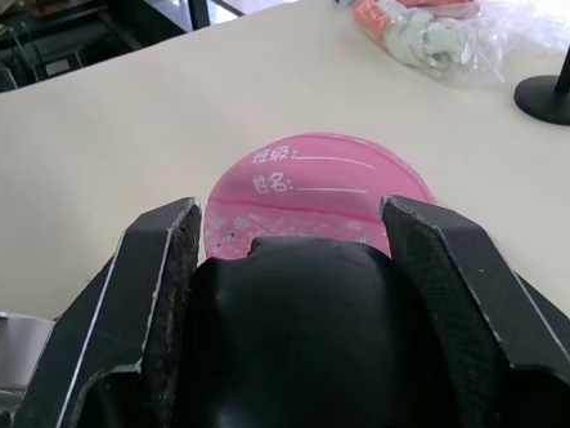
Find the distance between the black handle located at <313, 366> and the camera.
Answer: 2.7 inches.
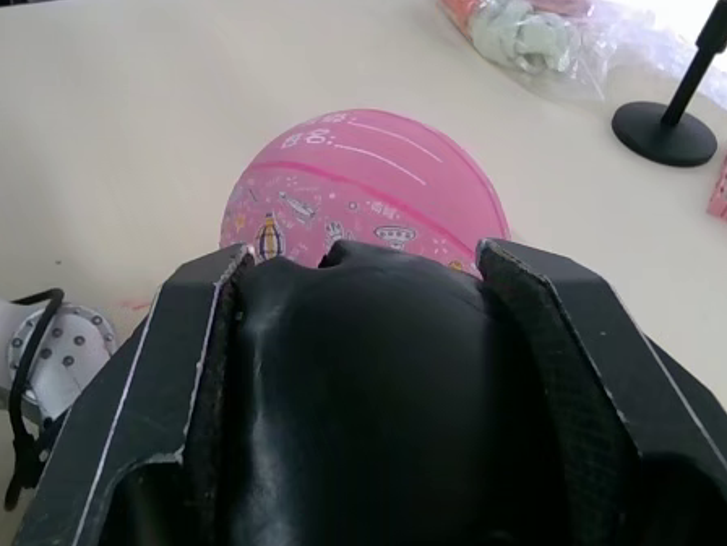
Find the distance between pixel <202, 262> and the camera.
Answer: 3.3 inches.
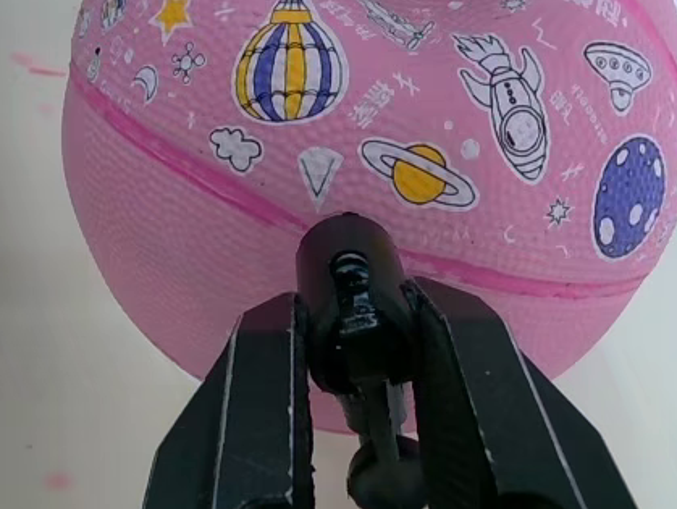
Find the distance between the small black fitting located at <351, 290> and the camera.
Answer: 3.6 inches.
